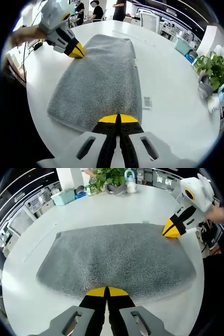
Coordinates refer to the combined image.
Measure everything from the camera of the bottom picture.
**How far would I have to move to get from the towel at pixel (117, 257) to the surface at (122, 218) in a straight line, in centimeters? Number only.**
15.9

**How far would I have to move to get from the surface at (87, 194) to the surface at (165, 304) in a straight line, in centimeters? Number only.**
82.7

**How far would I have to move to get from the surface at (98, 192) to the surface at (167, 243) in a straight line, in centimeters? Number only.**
64.6

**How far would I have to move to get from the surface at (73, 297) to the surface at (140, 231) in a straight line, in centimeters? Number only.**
19.6

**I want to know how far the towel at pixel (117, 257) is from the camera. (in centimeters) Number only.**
14.4

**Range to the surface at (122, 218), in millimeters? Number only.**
246

